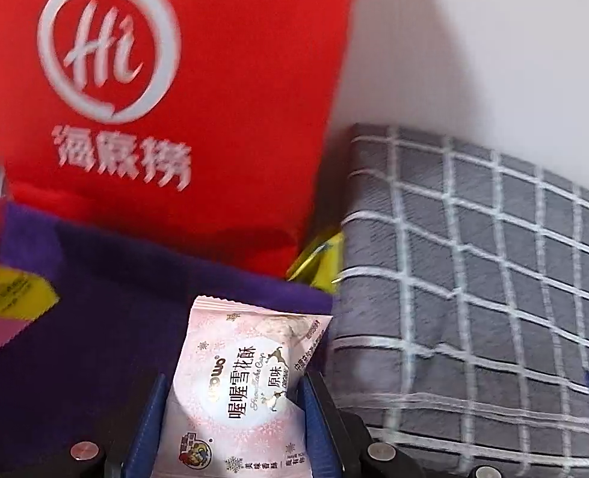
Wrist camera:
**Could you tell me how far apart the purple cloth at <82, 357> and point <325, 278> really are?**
15.3 cm.

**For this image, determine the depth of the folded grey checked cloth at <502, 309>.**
20.1 cm.

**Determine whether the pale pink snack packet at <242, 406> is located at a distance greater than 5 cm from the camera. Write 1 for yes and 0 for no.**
1

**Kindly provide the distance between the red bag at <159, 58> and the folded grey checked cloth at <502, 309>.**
23.1 cm.

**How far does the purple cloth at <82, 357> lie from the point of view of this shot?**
18.1 cm.

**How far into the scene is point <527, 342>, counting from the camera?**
19.0 cm.

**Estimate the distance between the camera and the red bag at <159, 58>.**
15.0 cm.

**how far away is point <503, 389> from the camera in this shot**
16.5 cm.

